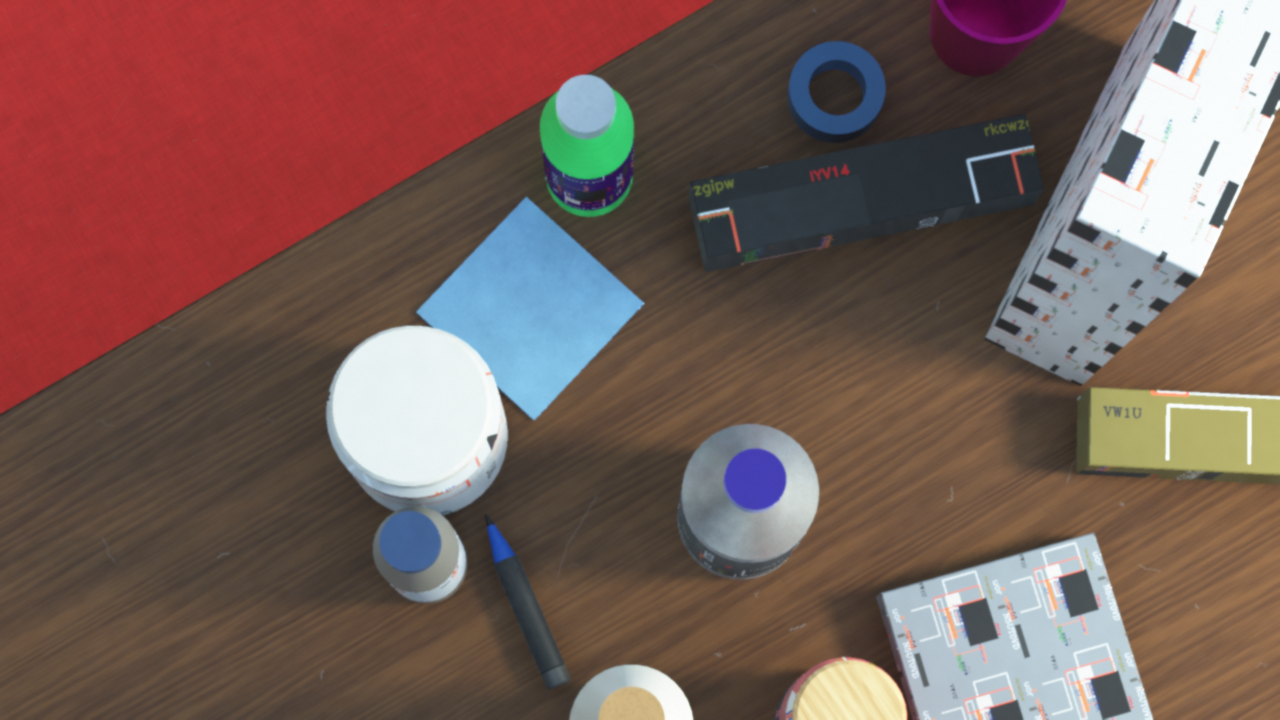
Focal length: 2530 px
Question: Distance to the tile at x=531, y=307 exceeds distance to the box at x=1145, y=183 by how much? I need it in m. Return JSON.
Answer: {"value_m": 0.28}

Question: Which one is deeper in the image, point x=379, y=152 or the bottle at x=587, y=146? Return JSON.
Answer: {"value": "point x=379, y=152"}

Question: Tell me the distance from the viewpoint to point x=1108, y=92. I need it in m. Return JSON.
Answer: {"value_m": 1.35}

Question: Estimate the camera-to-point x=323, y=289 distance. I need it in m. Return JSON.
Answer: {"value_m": 1.40}

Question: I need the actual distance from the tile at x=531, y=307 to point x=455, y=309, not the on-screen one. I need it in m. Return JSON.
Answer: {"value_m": 0.04}

